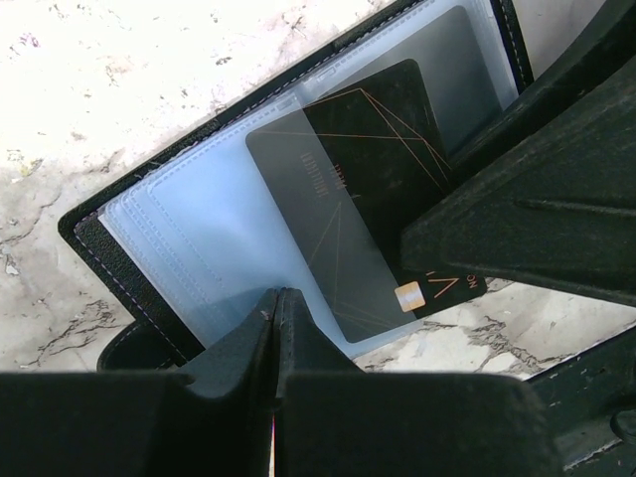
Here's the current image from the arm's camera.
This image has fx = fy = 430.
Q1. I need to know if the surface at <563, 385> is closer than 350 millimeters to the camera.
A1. Yes.

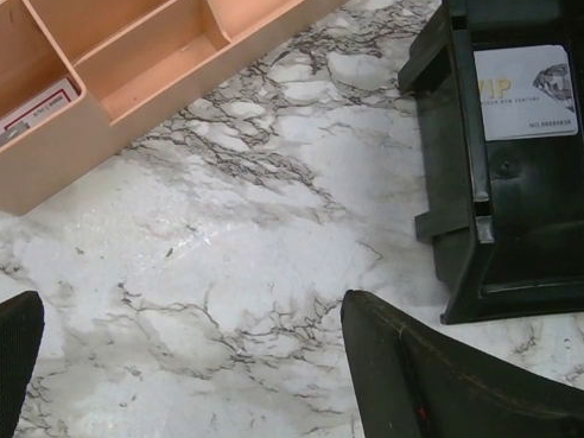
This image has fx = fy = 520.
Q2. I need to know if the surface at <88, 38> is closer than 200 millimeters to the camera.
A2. No.

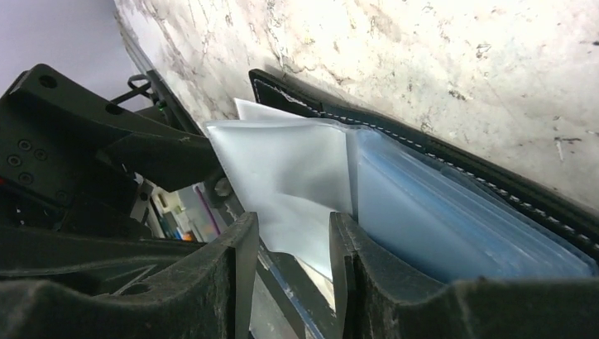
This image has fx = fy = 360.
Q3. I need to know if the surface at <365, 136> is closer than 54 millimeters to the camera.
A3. No.

